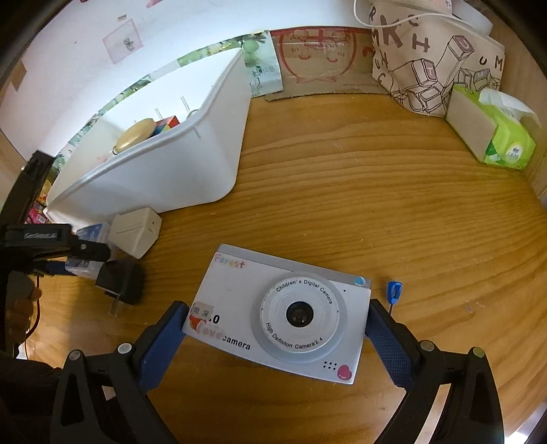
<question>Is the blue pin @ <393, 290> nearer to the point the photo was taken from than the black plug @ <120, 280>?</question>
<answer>Yes.</answer>
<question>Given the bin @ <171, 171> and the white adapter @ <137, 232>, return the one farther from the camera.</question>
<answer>The white adapter.</answer>
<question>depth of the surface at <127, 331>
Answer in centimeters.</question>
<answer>14.6 cm.</answer>
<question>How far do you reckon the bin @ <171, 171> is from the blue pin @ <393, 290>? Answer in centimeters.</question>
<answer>17.7 cm.</answer>
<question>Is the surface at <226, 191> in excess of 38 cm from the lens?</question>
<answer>No.</answer>
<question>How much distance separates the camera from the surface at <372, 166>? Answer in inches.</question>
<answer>6.8 in.</answer>
